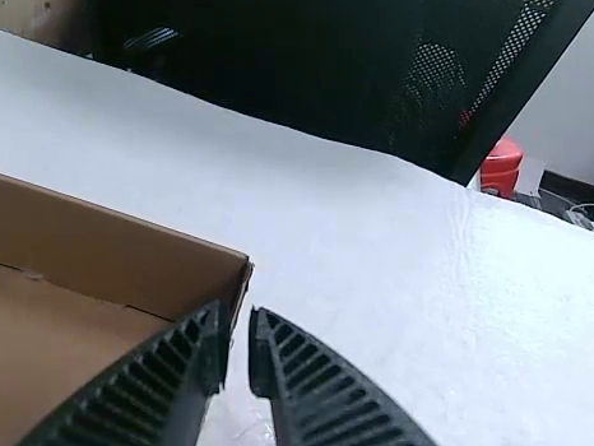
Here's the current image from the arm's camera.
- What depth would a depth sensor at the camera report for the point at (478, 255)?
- Somewhere near 39.5 cm.
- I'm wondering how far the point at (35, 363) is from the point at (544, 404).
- Straight line: 25.1 cm.
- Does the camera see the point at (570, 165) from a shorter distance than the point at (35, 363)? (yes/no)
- No
